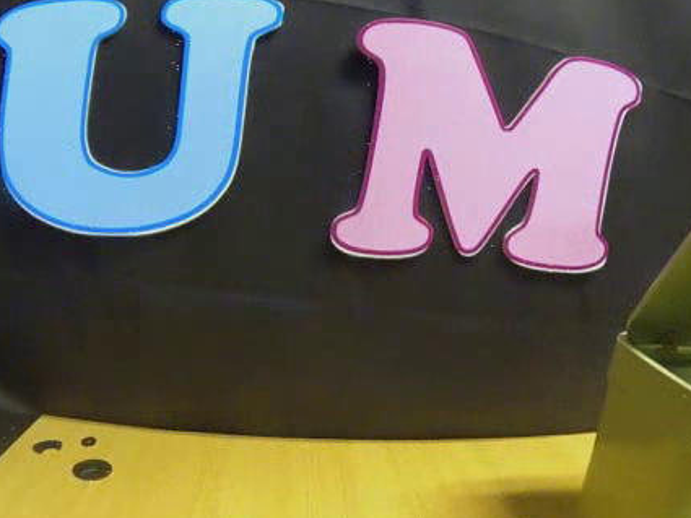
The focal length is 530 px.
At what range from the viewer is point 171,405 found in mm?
636

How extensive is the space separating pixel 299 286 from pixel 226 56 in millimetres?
293

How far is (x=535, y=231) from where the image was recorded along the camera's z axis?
1.836 ft

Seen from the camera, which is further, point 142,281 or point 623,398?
point 142,281

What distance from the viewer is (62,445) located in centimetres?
59.9

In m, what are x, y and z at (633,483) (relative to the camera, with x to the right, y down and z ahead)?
(0.238, 0.207, 0.346)

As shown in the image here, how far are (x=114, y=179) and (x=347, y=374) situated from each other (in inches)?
14.79

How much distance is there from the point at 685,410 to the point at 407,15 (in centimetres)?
48.5

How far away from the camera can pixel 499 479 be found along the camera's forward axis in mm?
593

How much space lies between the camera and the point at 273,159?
0.53 meters

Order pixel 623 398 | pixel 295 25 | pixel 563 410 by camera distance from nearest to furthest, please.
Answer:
pixel 623 398
pixel 295 25
pixel 563 410

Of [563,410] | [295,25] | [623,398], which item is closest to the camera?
[623,398]

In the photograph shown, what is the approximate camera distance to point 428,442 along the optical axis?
0.68 m

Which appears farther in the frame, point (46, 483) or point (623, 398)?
point (46, 483)

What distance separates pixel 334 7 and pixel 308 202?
0.24 m

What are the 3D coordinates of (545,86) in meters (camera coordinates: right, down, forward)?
(0.214, -0.220, 0.514)

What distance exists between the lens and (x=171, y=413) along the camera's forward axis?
642 millimetres

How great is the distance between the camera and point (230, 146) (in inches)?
19.85

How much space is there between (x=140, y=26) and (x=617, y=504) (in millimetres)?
683

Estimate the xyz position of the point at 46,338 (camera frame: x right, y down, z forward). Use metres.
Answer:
(-0.382, 0.104, 0.577)

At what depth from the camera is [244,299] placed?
581 mm

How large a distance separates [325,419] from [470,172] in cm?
39.6

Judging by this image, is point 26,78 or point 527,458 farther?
point 527,458
